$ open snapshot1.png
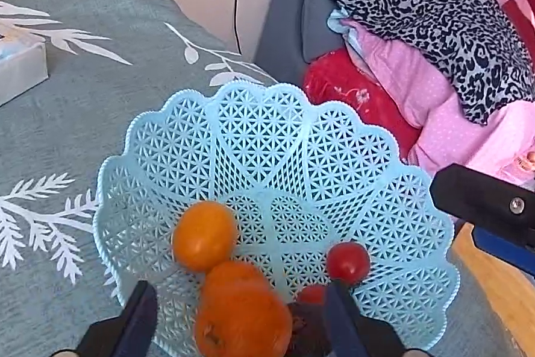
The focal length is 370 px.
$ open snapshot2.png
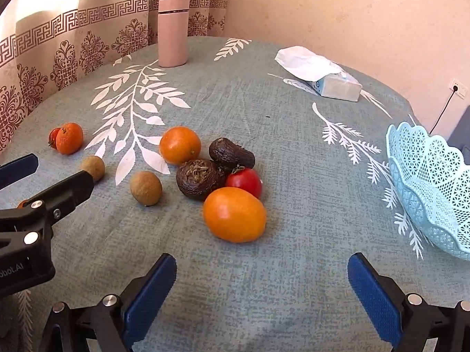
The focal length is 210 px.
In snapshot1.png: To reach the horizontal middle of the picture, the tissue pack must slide right.
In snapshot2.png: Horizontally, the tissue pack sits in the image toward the right.
